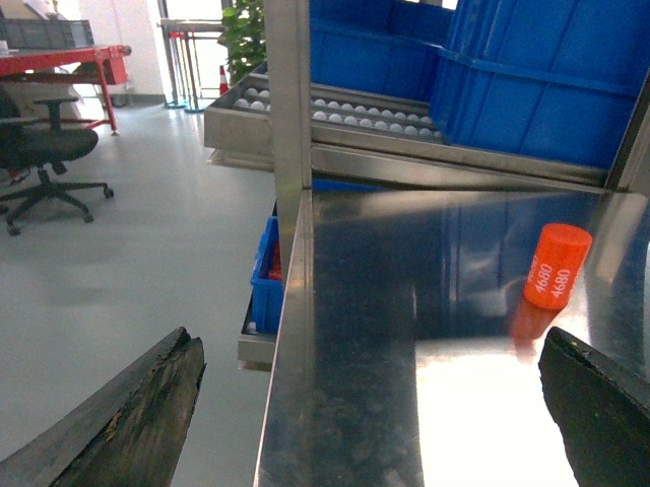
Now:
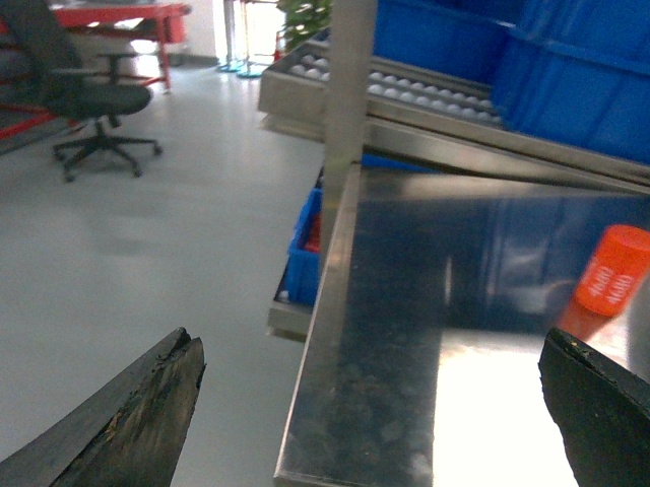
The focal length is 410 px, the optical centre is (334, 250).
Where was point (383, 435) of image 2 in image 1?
[354, 456]
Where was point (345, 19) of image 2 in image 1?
[281, 53]
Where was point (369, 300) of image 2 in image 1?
[330, 323]
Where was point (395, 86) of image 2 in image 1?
[338, 111]
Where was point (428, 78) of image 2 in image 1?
[368, 101]
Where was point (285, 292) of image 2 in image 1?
[253, 323]
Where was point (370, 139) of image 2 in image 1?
[318, 164]
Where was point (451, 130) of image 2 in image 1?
[395, 148]
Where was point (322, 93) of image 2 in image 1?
[267, 124]
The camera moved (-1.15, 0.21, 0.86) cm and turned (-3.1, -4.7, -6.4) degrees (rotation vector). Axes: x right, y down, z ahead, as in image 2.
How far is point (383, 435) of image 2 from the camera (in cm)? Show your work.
Match in image 1: (354, 456)
Lens distortion: small
With the camera's turn undone = (354, 456) rotated by (3.1, 4.7, 6.4) degrees = (365, 433)
Disparity in x = 365 - 383 = -18 px
Pixels from centre = 365 - 334 = 31 px
Depth = (focal length * move right - pixels from centre * move ahead) / disparity = (410 * (-1.15) - 31 * 0.86) / (-18) = (-471.5 - 26.66) / (-18) = -498.16 / (-18) = 27.7 cm
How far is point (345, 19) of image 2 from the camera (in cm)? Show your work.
Match in image 1: (281, 53)
Lens distortion: small
With the camera's turn undone = (281, 53) rotated by (3.1, 4.7, 6.4) degrees = (338, 23)
Disparity in x = 338 - 345 = -7 px, too small to triangulate
Depth: about 59.6 cm
